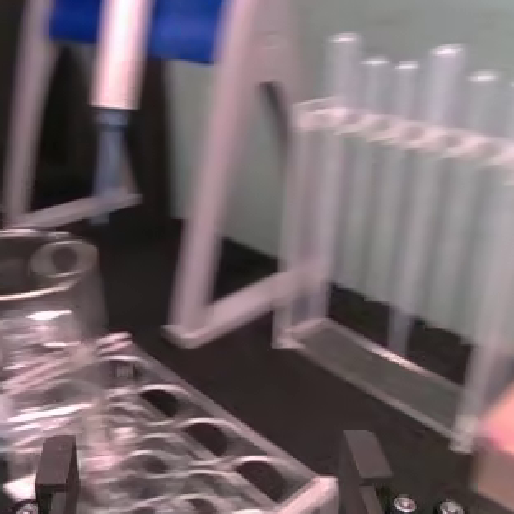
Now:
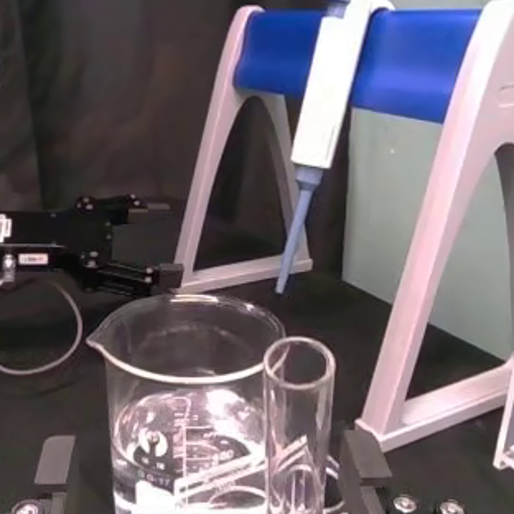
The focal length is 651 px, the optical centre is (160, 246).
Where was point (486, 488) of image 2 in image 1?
[272, 363]
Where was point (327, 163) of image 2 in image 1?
[130, 105]
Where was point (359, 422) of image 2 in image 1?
[167, 326]
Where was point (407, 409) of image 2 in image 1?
[211, 311]
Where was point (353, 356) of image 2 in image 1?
[167, 274]
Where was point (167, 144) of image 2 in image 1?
out of view
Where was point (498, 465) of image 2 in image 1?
[277, 346]
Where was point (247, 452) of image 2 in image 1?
[65, 352]
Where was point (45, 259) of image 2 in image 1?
out of view
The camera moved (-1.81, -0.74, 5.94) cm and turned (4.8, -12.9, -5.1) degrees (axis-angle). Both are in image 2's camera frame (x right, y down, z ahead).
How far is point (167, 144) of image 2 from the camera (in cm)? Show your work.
Same point in image 1: out of view, so can't triangulate
Estimated depth ≈ 99.5 cm
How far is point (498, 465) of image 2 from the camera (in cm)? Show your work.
Same point in image 1: (277, 346)
Lens distortion: small
Corrected for the turn = (277, 346) rotated by (-4.8, 12.9, 5.1) degrees = (428, 430)
Disparity in x = 428 - 498 = -70 px
Pixels from centre = 428 - 160 = 268 px
Depth = (focal length * move right - pixels from centre * move ahead) / disparity = (651 * (-1.81) - 268 * 5.94) / (-70) = (-1178.31 - 1591.92) / (-70) = -2770.23 / (-70) = 39.6 cm
